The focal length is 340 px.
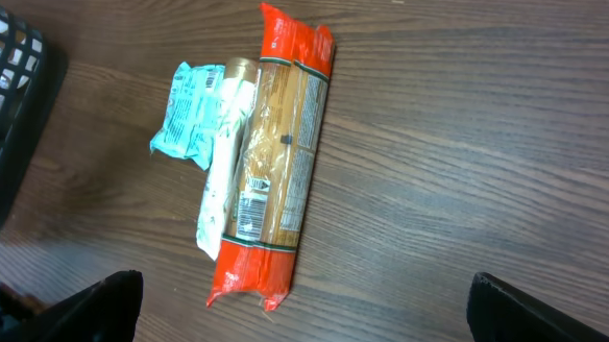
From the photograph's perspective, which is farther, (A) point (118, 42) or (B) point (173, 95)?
(A) point (118, 42)

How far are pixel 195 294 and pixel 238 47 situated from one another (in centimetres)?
30.6

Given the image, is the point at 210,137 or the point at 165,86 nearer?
the point at 210,137

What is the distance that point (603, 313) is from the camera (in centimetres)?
26.2

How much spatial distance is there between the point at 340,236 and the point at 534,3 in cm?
28.9

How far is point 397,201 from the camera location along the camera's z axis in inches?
12.97

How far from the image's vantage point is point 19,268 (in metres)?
0.50

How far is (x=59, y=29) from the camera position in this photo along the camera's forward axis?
22.46 inches

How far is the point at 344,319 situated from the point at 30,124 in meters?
0.55

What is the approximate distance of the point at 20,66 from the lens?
18.67 inches

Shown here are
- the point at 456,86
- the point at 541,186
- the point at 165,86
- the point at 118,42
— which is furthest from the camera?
the point at 118,42

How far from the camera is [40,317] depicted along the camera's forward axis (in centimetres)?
6.6

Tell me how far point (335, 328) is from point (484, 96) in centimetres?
26.4

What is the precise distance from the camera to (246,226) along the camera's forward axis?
317mm

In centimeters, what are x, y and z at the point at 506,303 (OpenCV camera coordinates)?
(4.6, 3.1, 7.8)

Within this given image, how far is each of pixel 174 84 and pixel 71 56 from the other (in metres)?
0.27

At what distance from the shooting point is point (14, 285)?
1.645ft

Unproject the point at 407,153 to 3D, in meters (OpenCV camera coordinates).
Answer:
(0.101, -0.017, 0.334)

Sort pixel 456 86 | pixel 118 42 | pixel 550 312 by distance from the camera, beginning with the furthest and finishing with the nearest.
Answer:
pixel 118 42, pixel 456 86, pixel 550 312

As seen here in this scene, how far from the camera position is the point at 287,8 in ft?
1.35

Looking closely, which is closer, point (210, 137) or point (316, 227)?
point (316, 227)

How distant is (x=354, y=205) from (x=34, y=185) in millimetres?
507

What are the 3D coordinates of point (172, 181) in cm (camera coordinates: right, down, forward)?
(-16.8, 1.4, 42.9)
